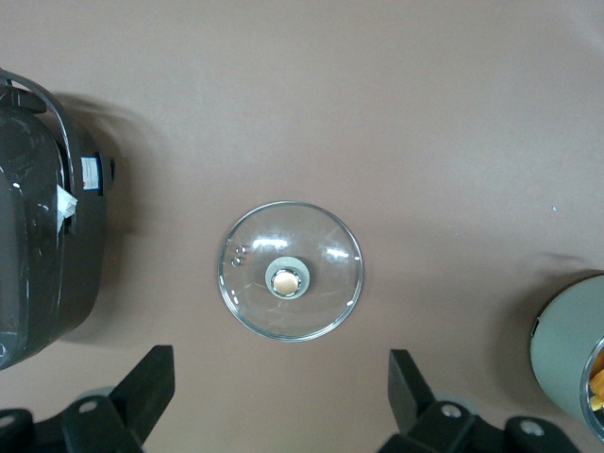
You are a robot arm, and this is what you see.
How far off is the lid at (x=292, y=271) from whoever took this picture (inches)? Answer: Estimated at 22.2 in.
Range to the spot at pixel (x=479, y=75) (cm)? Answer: It's about 56.2 cm away.
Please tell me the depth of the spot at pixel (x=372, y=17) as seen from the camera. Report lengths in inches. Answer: It's roughly 21.8 in from the lens.
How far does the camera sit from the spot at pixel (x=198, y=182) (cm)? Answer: The camera is 59.8 cm from the spot at pixel (x=198, y=182).
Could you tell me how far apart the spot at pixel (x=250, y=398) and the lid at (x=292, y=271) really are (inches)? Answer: Estimated: 10.5 in.
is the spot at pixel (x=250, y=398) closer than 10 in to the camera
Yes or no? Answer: No.
